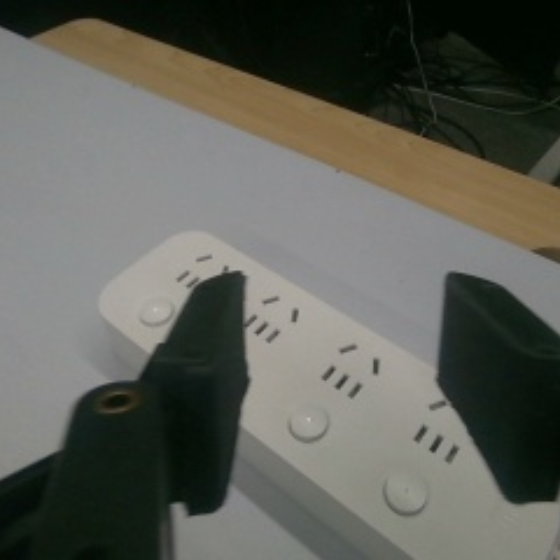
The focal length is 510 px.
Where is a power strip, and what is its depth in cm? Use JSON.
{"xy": [355, 439], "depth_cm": 18.3}
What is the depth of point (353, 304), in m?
0.264
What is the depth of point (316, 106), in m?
0.424
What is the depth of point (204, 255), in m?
0.243
